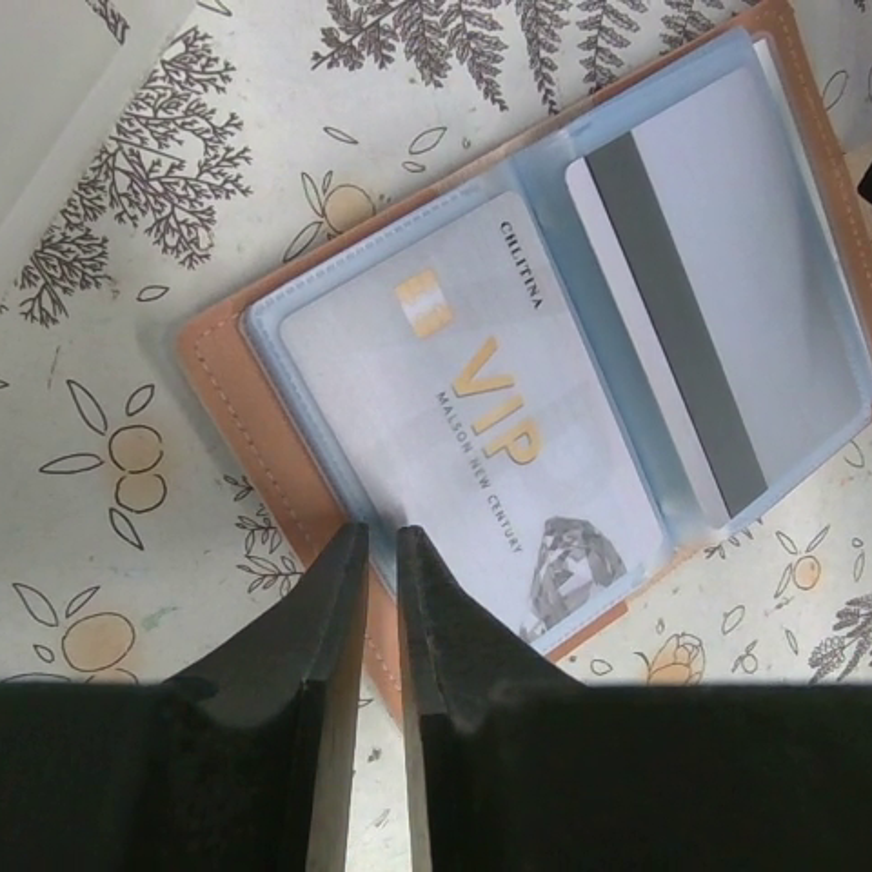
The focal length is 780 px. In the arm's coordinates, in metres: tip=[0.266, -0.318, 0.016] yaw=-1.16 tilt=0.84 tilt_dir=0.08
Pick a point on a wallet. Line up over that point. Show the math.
Wallet: pixel (725, 458)
Going straight down, the gripper lands at: (379, 539)
Error right in the image ~ 0.080 m
Error up in the image ~ 0.014 m
Image right, in the arm's axes = (cos(yaw), sin(yaw)) = (cos(-1.16), sin(-1.16)) = (0.399, -0.917)
Image up, in the arm's axes = (-sin(yaw), cos(yaw)) = (0.917, 0.399)
Move = error right * image right + error up * image up = 0.080 * (0.399, -0.917) + 0.014 * (0.917, 0.399) = (0.045, -0.068) m
New position = tip + move = (0.266, -0.318) + (0.045, -0.068) = (0.311, -0.386) m
Distance to move = sqrt(0.045**2 + (-0.068)**2) = 0.082 m
Lined up to begin with (within 0.02 m)? 0.082 >= 0.02, so no
